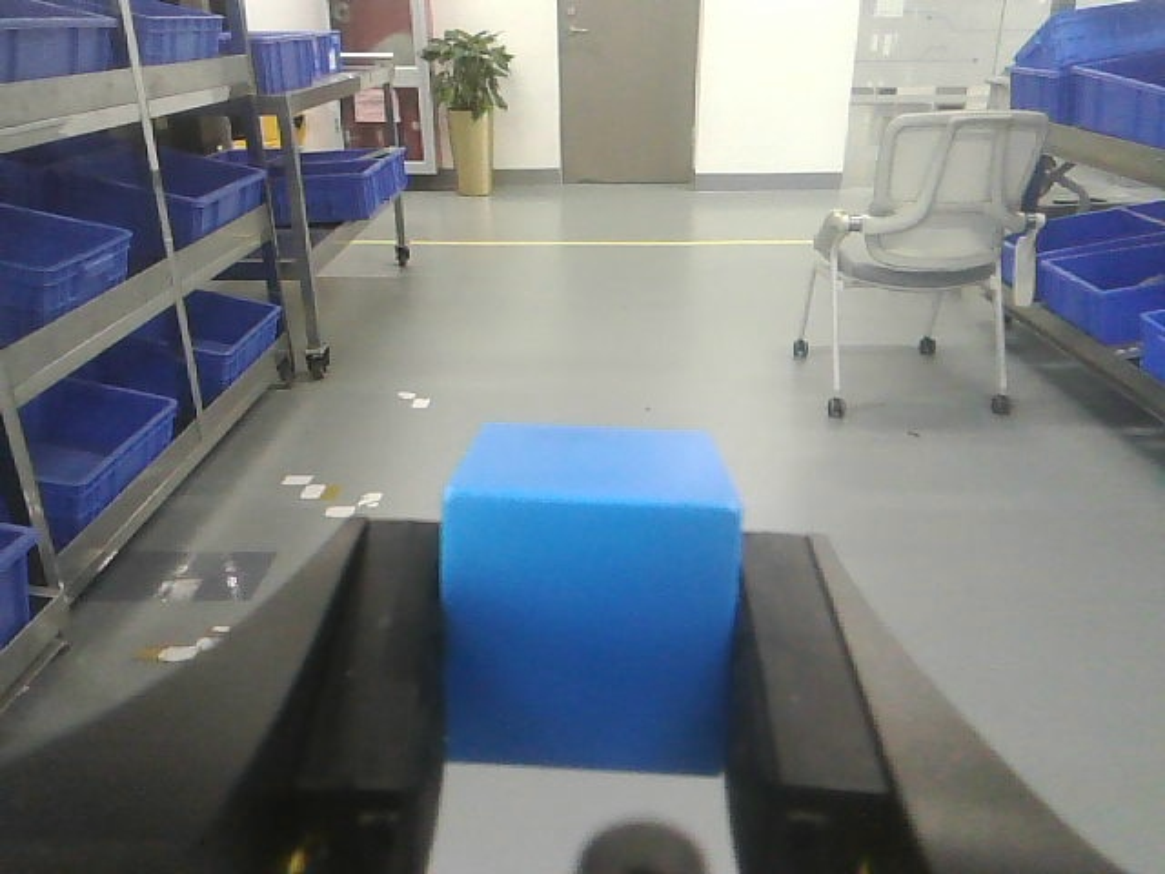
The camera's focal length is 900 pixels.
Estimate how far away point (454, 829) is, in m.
1.313
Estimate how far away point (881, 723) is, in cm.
8.0
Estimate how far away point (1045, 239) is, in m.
2.867
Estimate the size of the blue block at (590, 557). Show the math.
Actual size ≈ 4.0 cm
Edges: (581, 766), (596, 428)
Size in pixels = √((596 − 581)² + (766 − 428)²) = 338 px
